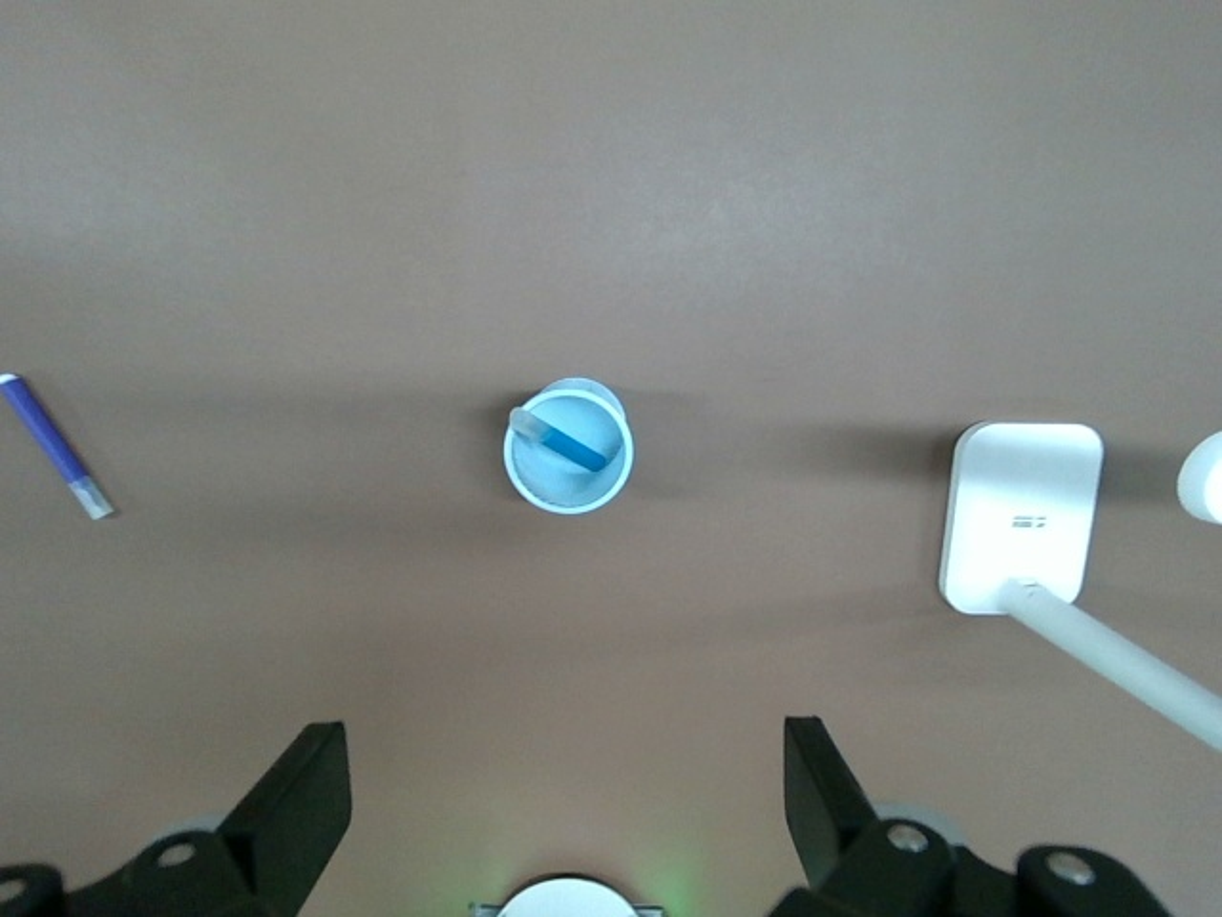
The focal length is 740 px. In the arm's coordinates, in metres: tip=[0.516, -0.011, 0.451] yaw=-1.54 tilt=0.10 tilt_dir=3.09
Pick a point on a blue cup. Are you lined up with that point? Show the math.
Blue cup: pixel (527, 480)
Where the gripper would land: (600, 417)
Offset right in the picture: about -0.052 m
Offset up in the picture: about -0.035 m
Picture right, in the arm's axes = (cos(yaw), sin(yaw)) = (cos(-1.54), sin(-1.54)) = (0.031, -1.000)
Picture up, in the arm's axes = (-sin(yaw), cos(yaw)) = (1.000, 0.031)
Move = offset right * picture right + offset up * picture up = -0.052 * (0.031, -1.000) + (-0.035) * (1.000, 0.031) = (-0.037, 0.051) m
Target = tip + move = (0.516, -0.011) + (-0.037, 0.051) = (0.479, 0.040) m
Distance to move = sqrt((-0.037)^2 + 0.051^2) = 0.063 m
Lined up (within 0.02 m)? 0.063 >= 0.02, so no
